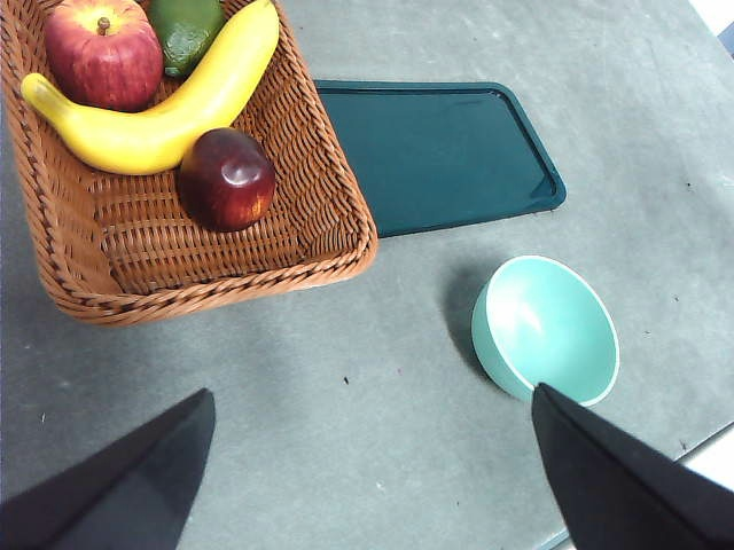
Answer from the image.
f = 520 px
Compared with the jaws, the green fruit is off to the left.
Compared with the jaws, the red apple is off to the left.
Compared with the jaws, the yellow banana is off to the left.
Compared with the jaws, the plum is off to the left.
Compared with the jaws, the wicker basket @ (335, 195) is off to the left.
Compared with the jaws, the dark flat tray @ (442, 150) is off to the right.
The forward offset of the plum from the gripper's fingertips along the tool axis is 22.0 cm.
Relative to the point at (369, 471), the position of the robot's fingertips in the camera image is higher.
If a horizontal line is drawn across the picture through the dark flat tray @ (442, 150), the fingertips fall below it.
